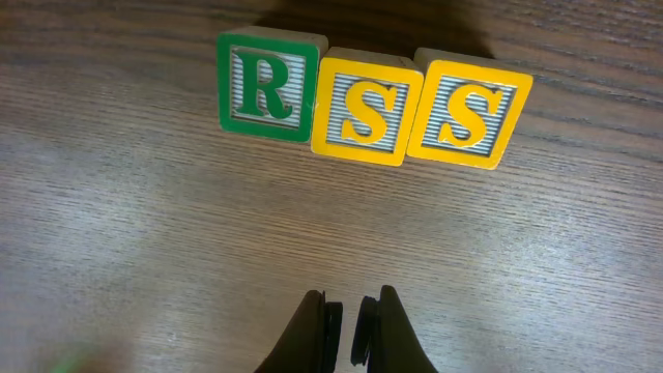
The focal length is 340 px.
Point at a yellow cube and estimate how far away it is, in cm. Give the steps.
Position in the image: (369, 82)
Edge pixels: (316, 99), (414, 113)
Size in the image = sqrt((414 - 316)^2 + (113 - 99)^2) = 99 px
Real size: about 3.0 cm
Depth = focal length * real size / size in the image = 340 * 3.0 / 99 = 10.3 cm
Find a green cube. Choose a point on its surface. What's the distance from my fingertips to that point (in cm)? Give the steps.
Where the fingertips would meet: pixel (327, 309), depth: about 9.5 cm
Green cube: pixel (267, 57), depth: about 9.8 cm
Ahead = object depth - fingertip depth = 9.8 - 9.5 = 0.3 cm
Right of the fingertips: about -1.8 cm
Down from the fingertips: about -7.2 cm
Straight-line distance = sqrt(ahead^2 + right^2 + down^2) = sqrt(0.3^2 + (-1.8)^2 + (-7.2)^2) = 7.4 cm
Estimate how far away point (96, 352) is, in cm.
22.7
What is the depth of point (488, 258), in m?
0.161
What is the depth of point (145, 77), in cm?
13.5
